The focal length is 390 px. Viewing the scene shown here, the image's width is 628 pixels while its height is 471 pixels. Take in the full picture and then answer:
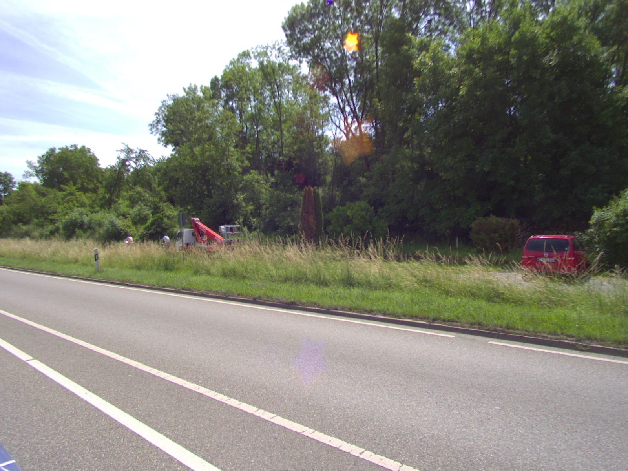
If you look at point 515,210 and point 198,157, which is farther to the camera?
point 198,157

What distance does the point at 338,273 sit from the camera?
410 inches

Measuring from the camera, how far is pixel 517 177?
85.3 feet

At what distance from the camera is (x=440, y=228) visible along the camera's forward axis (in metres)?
28.7

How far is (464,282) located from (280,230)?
2730 centimetres

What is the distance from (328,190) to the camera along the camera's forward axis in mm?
44940

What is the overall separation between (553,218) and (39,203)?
65.4 m

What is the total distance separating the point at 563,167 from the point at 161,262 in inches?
961

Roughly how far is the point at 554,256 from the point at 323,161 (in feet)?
132

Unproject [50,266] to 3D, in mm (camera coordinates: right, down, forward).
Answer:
(-13160, 1503, 18614)

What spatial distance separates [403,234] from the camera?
33723mm

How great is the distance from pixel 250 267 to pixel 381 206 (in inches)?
1000

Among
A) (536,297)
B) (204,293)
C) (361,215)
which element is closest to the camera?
(536,297)

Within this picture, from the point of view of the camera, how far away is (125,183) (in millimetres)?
63295

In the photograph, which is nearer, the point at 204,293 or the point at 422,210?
the point at 204,293

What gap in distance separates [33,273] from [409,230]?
90.3 feet

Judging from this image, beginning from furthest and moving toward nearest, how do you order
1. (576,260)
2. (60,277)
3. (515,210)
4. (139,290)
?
(515,210)
(60,277)
(576,260)
(139,290)

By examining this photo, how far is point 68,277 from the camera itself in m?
15.2

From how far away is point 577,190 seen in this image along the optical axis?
79.3ft

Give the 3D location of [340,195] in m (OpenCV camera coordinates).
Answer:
(2.86, -4.34, 44.09)

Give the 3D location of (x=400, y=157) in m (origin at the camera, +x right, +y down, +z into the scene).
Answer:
(6.32, -5.55, 29.32)

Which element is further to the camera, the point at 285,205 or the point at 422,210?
the point at 285,205

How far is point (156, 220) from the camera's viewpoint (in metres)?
37.6
